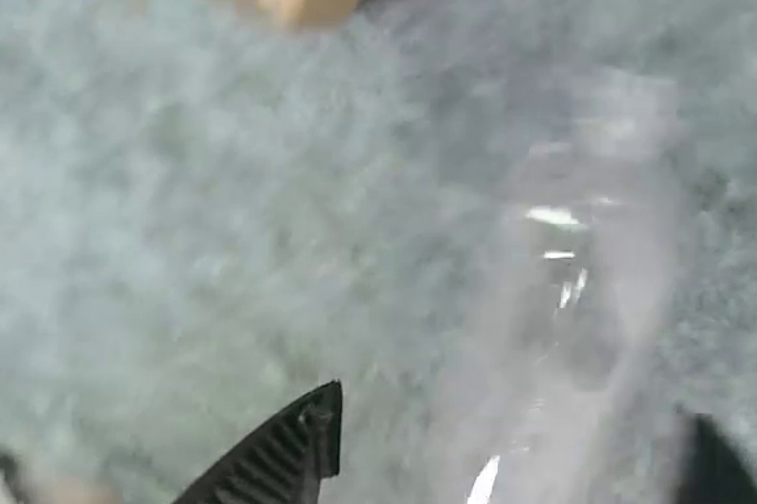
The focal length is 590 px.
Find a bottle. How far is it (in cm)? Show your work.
Pixel: (570, 302)
Edges: (482, 284), (652, 344)
Apparent span = √((652 − 482)² + (344 − 284)²) = 180 px
Actual span ≈ 4.9 cm
Depth = focal length × actual span ÷ apparent span = 590 × 4.9 ÷ 180 = 16.1 cm
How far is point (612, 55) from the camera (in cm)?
12.9
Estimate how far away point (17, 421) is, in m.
0.19
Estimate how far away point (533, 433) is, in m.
0.18
